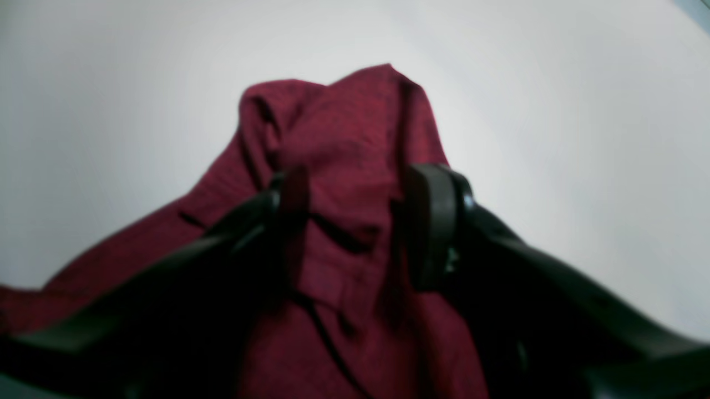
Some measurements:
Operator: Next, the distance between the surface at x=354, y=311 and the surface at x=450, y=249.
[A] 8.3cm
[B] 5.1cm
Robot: [B]
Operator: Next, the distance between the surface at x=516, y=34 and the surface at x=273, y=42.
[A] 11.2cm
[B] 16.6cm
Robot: [B]
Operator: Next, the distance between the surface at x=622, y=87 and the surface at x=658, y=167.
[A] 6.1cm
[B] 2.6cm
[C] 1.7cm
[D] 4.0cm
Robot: [A]
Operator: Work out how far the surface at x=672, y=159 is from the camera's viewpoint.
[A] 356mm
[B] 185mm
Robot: [B]
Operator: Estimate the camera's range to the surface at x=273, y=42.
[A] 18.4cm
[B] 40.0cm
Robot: [A]
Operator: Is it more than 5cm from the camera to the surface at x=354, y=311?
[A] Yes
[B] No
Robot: [A]
